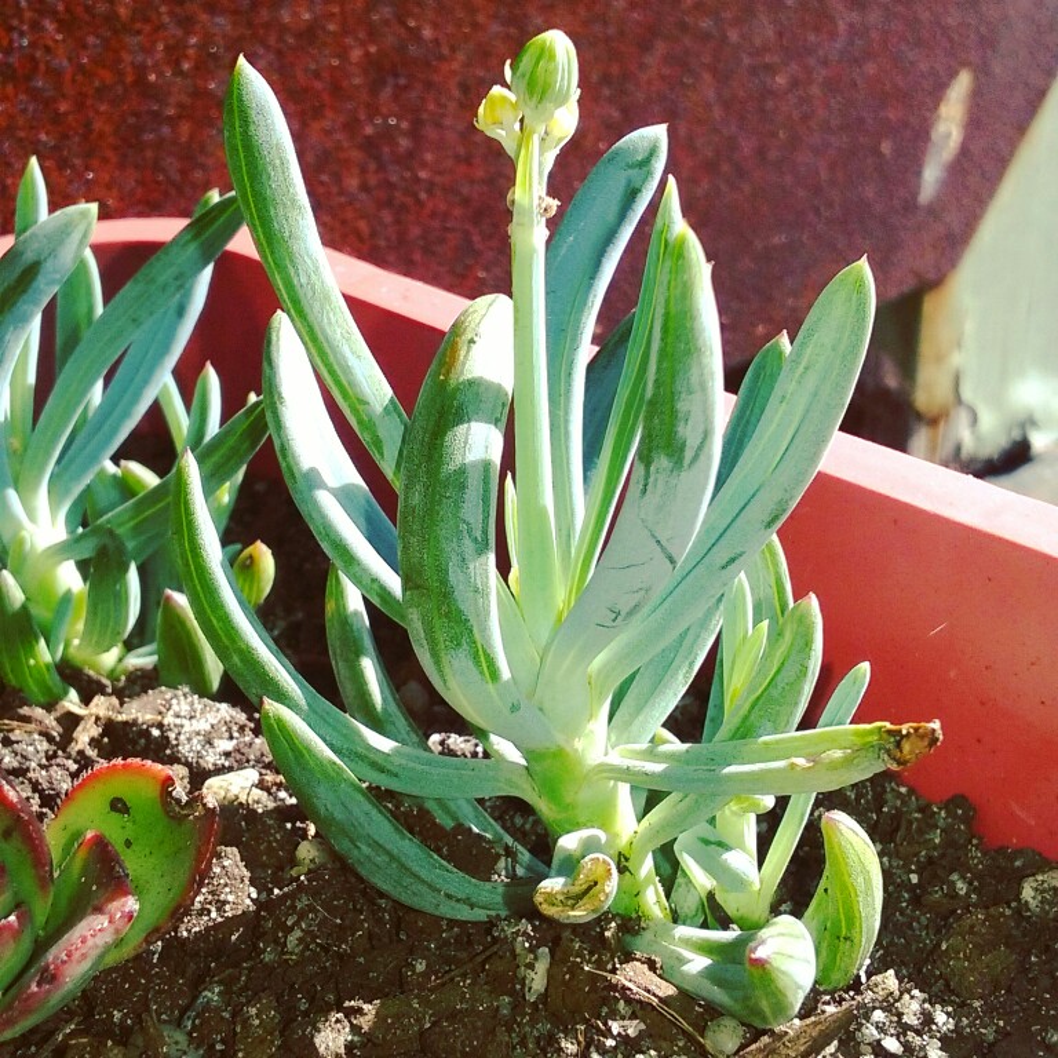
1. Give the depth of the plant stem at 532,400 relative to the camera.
Close to 29.7 cm.
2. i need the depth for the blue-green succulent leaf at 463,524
Somewhere near 28.7 cm.
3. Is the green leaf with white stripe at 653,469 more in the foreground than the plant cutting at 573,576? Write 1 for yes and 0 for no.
1
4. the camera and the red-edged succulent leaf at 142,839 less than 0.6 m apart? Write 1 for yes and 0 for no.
1
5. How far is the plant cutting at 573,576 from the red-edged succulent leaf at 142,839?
The distance is about 8.4 cm.
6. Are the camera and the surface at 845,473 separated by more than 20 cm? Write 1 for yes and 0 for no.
1
